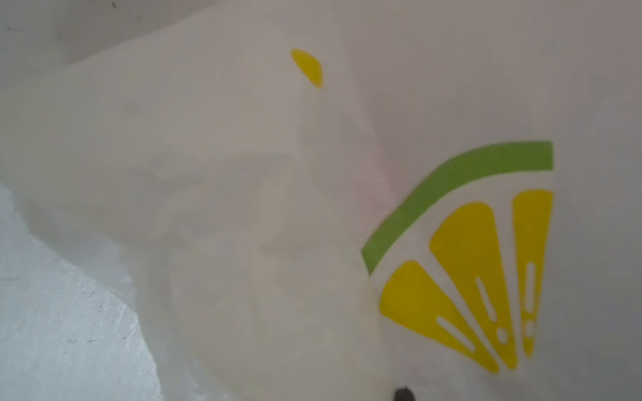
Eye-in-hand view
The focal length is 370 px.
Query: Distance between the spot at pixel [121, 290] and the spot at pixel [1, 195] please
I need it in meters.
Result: I get 0.045 meters.
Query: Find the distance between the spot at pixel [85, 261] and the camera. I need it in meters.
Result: Its depth is about 0.147 meters.
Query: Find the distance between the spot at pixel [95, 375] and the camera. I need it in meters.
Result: 0.159 meters.
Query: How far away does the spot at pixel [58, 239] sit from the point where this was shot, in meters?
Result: Estimated at 0.143 meters.
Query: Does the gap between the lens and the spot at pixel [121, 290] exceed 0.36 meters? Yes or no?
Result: No.
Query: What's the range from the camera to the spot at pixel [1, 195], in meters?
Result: It's roughly 0.137 meters from the lens.
